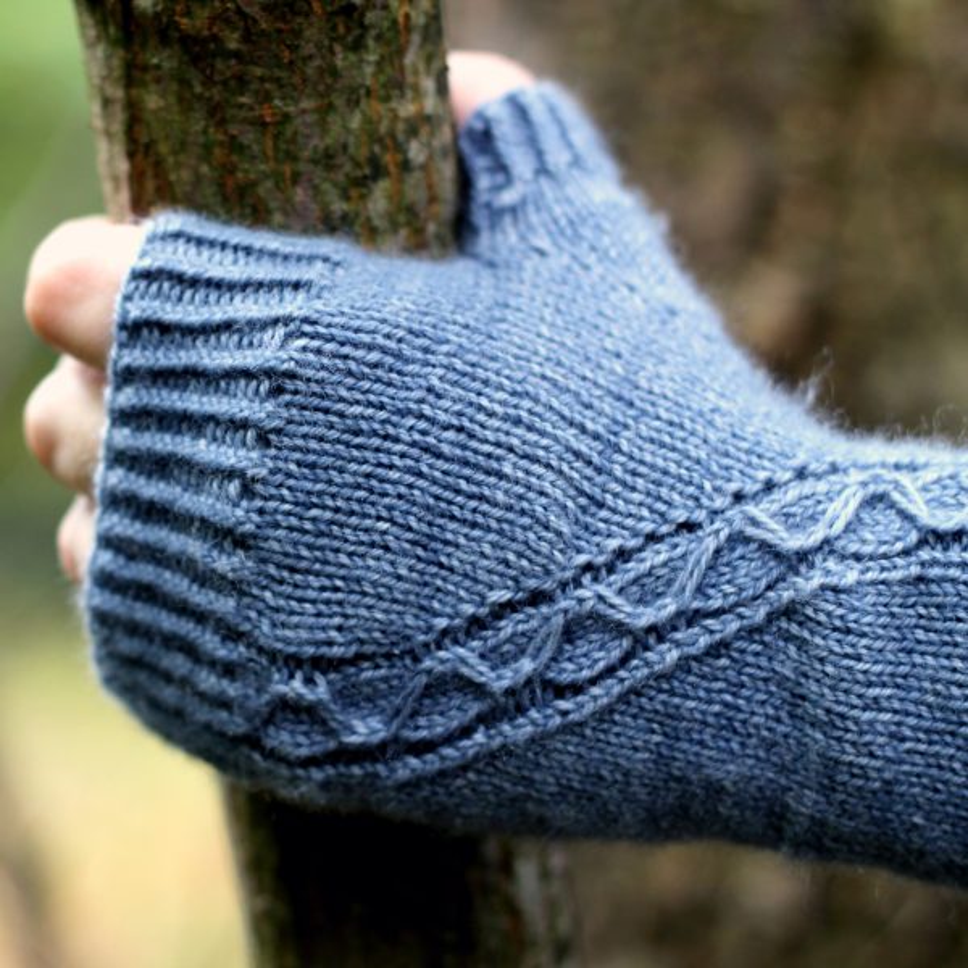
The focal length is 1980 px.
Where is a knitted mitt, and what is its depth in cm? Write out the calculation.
Location: (525, 536)
Edge pixels: (112, 375), (963, 710)
Size in the image = √((963 − 112)² + (710 − 375)²) = 915 px
Physical size ≈ 14.5 cm
Distance from the camera = focal length × physical size / size in the image = 1980 × 14.5 / 915 = 31.4 cm
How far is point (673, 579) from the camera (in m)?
0.311
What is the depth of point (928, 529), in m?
0.313
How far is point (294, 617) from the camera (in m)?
0.310
